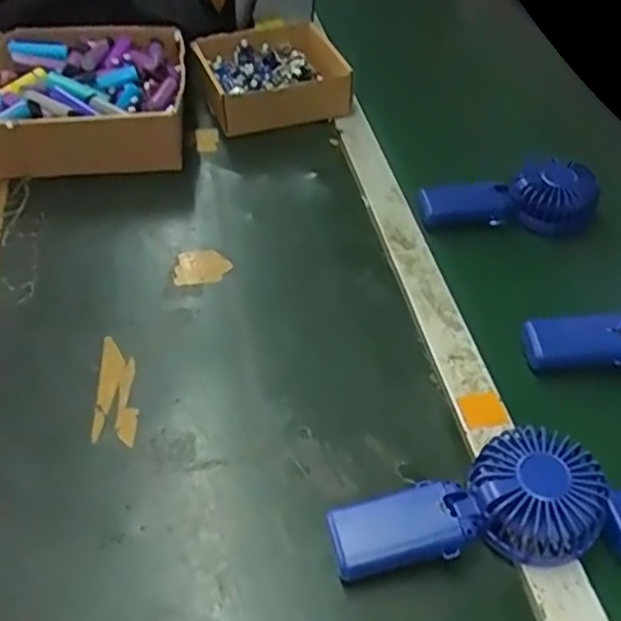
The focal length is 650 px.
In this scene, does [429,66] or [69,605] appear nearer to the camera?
[69,605]

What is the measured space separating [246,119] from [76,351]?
13.79 inches

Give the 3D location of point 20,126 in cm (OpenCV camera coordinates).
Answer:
(-26.7, -16.9, 60.2)

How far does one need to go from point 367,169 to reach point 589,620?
0.463m

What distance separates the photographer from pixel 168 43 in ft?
2.501

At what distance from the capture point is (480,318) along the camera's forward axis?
0.591 m

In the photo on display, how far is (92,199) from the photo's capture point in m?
0.646

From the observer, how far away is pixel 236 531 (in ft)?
1.450

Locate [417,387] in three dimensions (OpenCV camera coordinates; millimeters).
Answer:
(85, 61, 521)

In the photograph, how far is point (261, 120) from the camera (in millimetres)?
747

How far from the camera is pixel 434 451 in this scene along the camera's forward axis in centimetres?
48.0

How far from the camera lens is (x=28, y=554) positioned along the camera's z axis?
1.398 feet

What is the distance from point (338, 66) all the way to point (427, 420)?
0.444 m

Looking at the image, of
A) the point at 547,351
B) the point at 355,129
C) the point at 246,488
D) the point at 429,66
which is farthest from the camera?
the point at 429,66

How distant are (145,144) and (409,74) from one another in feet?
2.135

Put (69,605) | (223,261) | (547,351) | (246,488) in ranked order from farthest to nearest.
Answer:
1. (223,261)
2. (547,351)
3. (246,488)
4. (69,605)

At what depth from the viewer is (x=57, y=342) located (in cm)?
52.7

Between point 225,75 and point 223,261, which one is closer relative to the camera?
point 223,261

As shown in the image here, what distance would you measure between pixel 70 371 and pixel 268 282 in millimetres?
188

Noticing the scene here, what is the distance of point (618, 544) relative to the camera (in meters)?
0.428

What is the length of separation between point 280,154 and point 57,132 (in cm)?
23.2

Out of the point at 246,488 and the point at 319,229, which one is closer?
the point at 246,488

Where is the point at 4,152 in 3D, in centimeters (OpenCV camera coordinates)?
(-28.9, -14.9, 61.8)
